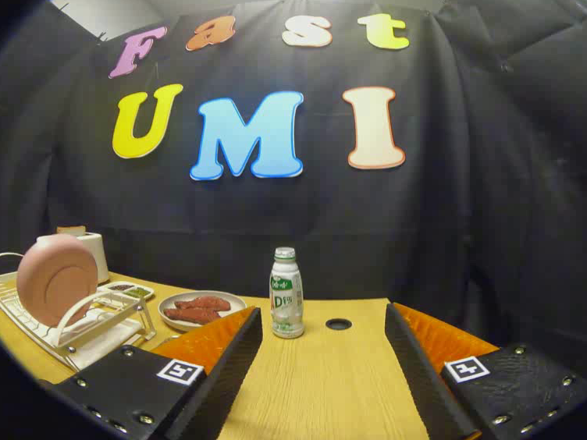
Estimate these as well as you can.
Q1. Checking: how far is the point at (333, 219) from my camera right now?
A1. 26.6 in

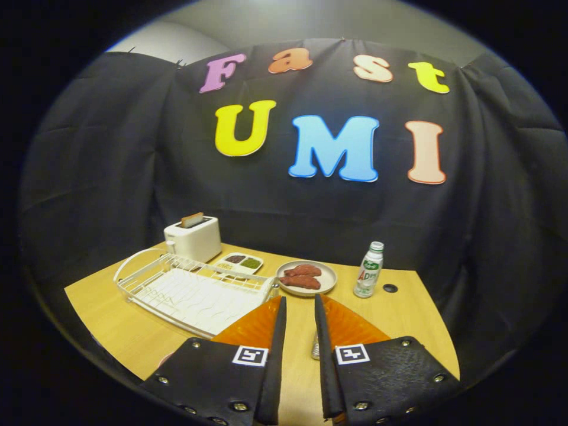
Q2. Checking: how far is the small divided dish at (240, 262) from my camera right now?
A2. 26.8 in

